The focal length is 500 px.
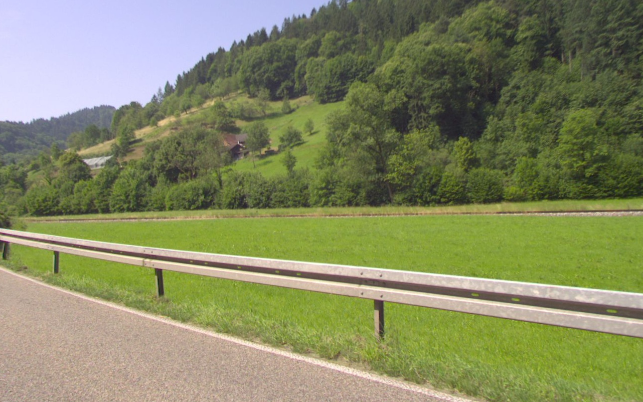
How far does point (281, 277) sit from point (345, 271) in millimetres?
3217

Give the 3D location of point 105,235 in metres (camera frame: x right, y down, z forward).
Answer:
(-24.67, 3.84, 54.89)

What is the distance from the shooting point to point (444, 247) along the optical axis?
101 feet

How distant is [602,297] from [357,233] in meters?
24.0

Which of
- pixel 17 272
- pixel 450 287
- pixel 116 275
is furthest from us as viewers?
pixel 116 275

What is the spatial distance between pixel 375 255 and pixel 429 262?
12.7ft

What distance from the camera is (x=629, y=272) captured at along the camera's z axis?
20.9 m

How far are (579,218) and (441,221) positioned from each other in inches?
432

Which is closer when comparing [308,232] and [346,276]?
[346,276]

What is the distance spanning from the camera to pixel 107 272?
88.5ft

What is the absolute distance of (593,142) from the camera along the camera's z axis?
78875 millimetres

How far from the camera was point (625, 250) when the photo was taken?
26069 millimetres

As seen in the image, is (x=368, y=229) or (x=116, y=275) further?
(x=368, y=229)

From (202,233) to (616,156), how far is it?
214 ft

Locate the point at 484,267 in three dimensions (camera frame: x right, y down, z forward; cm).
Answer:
(734, 293, 2348)

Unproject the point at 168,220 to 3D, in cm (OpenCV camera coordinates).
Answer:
(-2303, 287, 7316)

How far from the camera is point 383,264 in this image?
26048mm

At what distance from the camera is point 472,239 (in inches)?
1344

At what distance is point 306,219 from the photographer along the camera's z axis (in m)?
62.3

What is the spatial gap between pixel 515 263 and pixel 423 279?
5107mm

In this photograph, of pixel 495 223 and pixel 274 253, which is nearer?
pixel 274 253

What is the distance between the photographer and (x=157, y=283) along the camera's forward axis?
23.6m

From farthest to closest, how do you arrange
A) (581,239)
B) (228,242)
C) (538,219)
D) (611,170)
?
1. (611,170)
2. (538,219)
3. (228,242)
4. (581,239)
